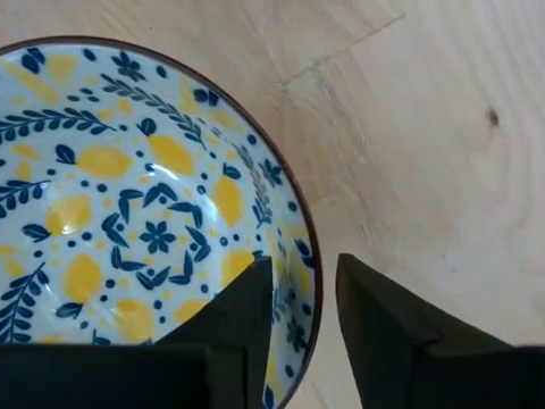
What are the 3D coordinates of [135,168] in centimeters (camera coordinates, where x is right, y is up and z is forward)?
(-5.0, 1.3, 13.3)

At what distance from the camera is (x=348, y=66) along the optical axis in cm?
13.4

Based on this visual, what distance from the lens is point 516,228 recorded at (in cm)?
13.8

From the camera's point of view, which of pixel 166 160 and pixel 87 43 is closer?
pixel 87 43

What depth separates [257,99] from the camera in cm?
13.9

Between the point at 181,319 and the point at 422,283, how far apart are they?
97mm

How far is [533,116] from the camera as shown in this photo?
0.131m

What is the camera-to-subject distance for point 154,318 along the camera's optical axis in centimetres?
14.2

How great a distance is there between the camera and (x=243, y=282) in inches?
3.29

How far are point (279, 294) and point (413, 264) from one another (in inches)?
2.46

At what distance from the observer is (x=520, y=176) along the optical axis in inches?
5.32

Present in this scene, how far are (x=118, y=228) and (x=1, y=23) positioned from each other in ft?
0.317

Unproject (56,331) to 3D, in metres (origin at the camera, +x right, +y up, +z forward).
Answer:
(-0.082, -0.048, 0.135)

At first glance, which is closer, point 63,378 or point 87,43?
point 63,378

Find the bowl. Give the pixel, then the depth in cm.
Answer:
(105, 216), 13.8 cm

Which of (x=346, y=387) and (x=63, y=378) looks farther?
(x=346, y=387)

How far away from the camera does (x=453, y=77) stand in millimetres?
131

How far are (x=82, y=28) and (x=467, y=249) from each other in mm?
173
